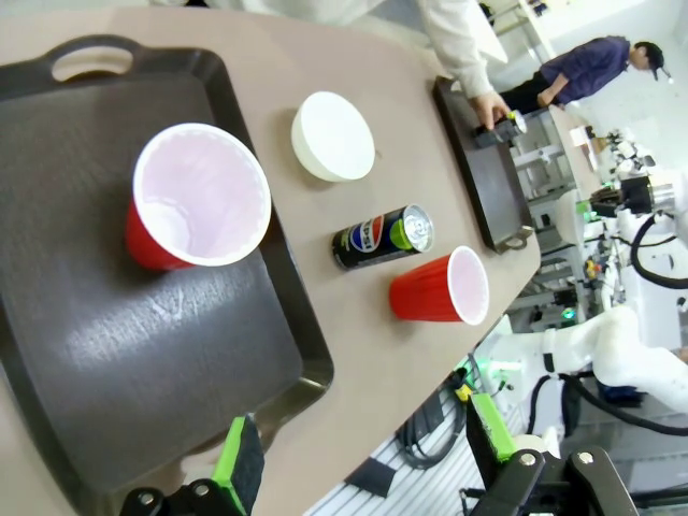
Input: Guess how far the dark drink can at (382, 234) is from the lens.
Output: ~16.1 inches
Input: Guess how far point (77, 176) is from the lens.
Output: ~11.0 inches
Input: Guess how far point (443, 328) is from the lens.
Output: ~23.1 inches
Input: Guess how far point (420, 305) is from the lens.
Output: ~18.4 inches
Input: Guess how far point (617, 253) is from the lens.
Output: ~85.1 inches
